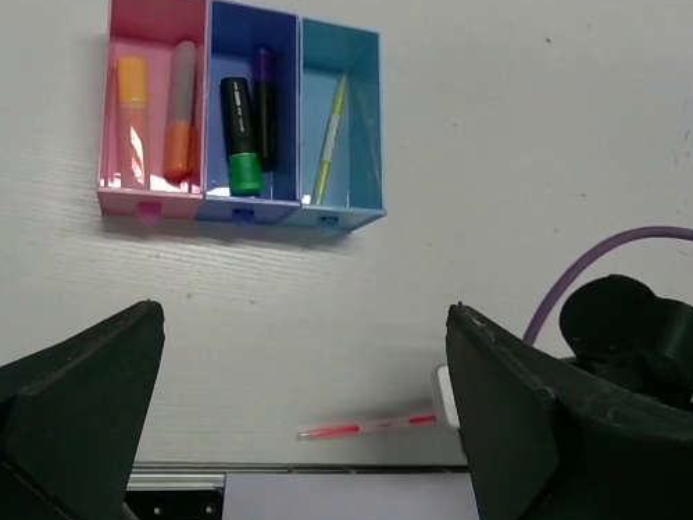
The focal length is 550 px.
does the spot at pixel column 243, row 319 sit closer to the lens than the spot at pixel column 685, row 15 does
yes
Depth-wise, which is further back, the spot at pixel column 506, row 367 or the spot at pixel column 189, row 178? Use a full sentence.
From the camera's viewpoint, the farther of the spot at pixel column 506, row 367 and the spot at pixel column 189, row 178 is the spot at pixel column 189, row 178.
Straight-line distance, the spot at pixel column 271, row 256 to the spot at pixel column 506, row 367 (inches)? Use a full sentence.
Measured in 3D, the distance from the spot at pixel column 271, row 256 to the spot at pixel column 506, row 367 is 15.6 inches.
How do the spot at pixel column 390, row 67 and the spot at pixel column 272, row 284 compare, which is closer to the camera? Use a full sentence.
Of the spot at pixel column 390, row 67 and the spot at pixel column 272, row 284, the camera is closer to the spot at pixel column 272, row 284.
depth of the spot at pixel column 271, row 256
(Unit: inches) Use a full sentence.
In this image, the depth of the spot at pixel column 271, row 256 is roughly 19.1 inches.
